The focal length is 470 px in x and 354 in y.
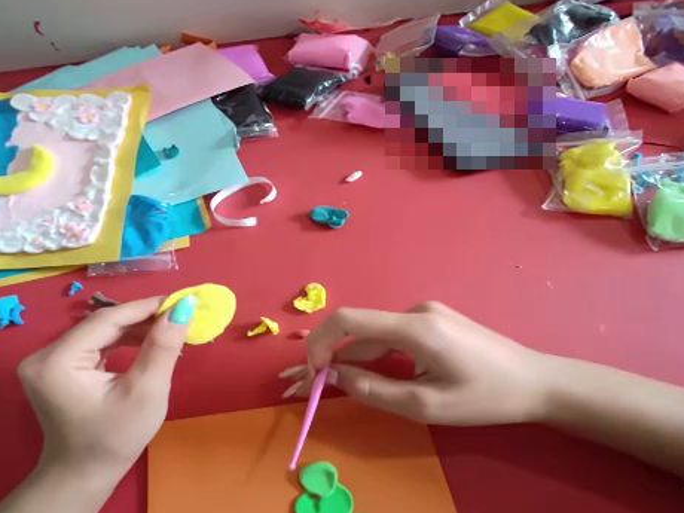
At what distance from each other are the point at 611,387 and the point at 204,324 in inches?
7.46

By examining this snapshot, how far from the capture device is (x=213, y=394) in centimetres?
26.1

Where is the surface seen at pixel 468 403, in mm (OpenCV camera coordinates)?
(51, 80, 196)

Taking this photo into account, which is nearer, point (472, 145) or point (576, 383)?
point (576, 383)

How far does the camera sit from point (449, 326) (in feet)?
0.661

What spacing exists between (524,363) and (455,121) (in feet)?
0.888

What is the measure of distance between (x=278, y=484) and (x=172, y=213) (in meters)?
0.240

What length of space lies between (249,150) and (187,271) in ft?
0.485

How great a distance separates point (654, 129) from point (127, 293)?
422 millimetres

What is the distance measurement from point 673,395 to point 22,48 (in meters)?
0.611

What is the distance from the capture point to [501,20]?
1.468ft

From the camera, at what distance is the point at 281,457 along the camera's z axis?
0.793ft

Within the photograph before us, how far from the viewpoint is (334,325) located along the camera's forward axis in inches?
8.16

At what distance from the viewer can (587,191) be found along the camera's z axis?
1.071ft

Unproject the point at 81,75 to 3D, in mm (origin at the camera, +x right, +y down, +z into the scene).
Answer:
(-244, -223, 433)

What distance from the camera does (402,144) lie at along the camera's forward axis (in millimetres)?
385

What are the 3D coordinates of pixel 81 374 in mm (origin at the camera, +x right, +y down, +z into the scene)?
(-115, 69, 200)

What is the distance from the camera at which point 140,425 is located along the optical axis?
0.208 meters

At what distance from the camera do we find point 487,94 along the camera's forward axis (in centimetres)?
37.1
